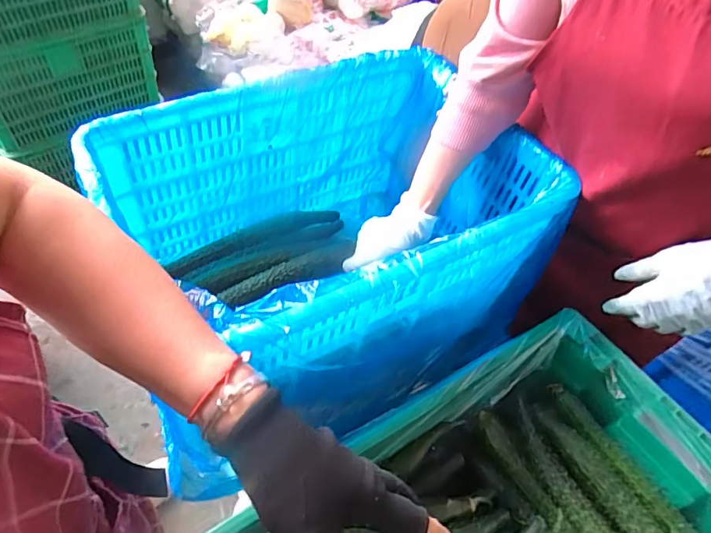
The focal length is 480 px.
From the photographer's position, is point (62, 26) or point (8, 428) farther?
point (62, 26)

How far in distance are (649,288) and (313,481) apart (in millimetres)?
440

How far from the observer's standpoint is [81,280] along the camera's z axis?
0.849ft

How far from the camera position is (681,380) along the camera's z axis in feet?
3.679

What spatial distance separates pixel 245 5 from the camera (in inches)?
58.26

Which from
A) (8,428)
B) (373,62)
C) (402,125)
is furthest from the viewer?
(402,125)

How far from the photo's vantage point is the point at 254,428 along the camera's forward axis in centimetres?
25.3

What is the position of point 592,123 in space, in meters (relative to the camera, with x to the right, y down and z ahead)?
(0.241, -0.147, 0.514)

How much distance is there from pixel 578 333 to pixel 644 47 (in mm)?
328

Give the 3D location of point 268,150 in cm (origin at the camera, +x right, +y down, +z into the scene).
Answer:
(-12.8, -16.9, 68.8)

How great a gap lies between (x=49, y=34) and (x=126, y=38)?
209 mm

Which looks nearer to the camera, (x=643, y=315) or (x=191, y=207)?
(x=643, y=315)

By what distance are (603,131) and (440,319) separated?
0.909 ft

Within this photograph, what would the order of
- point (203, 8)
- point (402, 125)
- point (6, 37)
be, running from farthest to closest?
1. point (203, 8)
2. point (6, 37)
3. point (402, 125)

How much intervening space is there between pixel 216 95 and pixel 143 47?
86.3 centimetres

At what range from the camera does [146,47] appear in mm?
1243

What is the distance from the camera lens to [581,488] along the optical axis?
575mm

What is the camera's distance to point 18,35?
3.035 feet

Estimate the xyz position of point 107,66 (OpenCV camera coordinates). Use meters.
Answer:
(-0.644, -0.517, 1.184)

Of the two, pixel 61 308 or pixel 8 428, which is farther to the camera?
pixel 61 308

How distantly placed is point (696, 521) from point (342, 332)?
44.8 centimetres

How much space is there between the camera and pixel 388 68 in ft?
2.232

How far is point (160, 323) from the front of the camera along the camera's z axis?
0.268 metres
